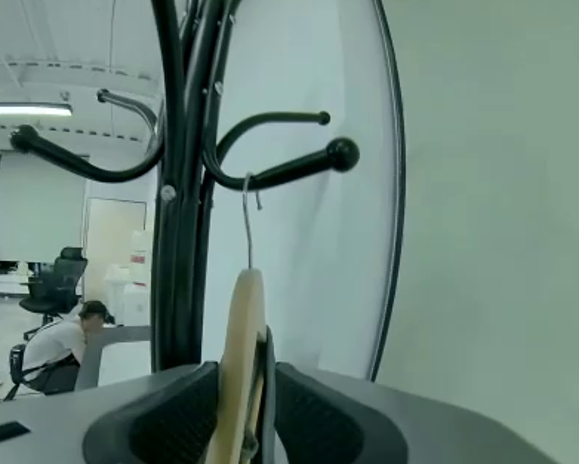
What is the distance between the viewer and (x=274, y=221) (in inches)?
19.33

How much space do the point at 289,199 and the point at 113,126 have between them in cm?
391.8

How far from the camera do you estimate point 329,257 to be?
37.0 cm

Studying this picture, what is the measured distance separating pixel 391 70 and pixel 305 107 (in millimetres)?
267

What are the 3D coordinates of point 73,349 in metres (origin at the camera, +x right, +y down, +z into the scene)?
(-1.380, 0.755, 0.912)

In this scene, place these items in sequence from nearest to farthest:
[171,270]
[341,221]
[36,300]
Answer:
[171,270], [341,221], [36,300]

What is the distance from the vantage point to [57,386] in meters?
0.68

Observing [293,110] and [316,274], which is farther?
[293,110]

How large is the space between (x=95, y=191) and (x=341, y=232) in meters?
4.00

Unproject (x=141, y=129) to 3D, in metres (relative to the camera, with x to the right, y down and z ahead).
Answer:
(-2.291, -1.720, 2.961)

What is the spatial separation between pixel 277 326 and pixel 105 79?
2.75 meters

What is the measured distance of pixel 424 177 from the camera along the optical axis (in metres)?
0.44

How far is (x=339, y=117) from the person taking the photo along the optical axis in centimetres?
37.7

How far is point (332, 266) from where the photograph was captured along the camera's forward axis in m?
0.36

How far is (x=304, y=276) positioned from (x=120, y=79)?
269.5cm

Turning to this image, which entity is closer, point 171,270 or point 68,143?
point 171,270

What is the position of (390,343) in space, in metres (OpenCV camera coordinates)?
(0.228, 0.235, 0.449)

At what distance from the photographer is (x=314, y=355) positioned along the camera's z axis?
36.1cm

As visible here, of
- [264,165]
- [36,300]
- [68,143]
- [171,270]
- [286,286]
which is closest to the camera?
[171,270]

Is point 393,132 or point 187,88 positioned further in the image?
point 393,132

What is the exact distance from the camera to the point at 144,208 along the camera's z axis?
310.1 centimetres

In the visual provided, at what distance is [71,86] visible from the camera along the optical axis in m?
1.38

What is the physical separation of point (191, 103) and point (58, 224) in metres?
4.47
